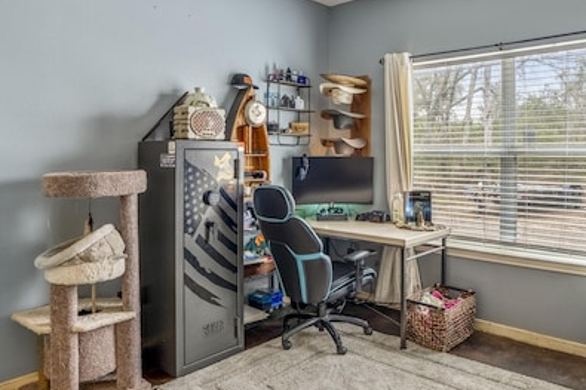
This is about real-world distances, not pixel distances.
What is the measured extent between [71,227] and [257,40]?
1.90m

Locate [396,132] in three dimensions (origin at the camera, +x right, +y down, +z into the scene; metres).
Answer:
(0.84, -0.51, 3.62)

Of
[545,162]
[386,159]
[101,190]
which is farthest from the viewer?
[386,159]

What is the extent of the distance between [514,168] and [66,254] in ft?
9.10

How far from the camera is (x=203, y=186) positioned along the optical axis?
281 cm

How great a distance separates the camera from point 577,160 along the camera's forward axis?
280 centimetres

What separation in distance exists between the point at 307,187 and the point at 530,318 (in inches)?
72.9

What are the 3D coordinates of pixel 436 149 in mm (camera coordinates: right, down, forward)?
(1147, -367, 3531)

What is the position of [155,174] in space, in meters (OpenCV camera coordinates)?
(-0.81, -0.13, 2.84)

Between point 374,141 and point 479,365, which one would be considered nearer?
point 479,365

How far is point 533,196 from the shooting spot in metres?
3.04

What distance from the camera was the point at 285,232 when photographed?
9.55 feet

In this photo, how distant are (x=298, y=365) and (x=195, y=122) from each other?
1.58 metres

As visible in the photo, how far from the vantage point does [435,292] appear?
10.7 ft

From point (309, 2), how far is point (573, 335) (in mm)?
3325

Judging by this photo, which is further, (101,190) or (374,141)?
(374,141)

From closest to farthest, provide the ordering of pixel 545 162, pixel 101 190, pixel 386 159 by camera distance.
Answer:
pixel 101 190 → pixel 545 162 → pixel 386 159

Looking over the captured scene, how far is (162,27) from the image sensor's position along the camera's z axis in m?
3.09

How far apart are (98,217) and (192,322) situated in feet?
2.76

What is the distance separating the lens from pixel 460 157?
11.1 ft

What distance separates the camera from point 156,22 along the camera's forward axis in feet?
10.0

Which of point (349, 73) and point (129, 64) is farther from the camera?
point (349, 73)

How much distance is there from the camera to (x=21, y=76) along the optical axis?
2604 mm
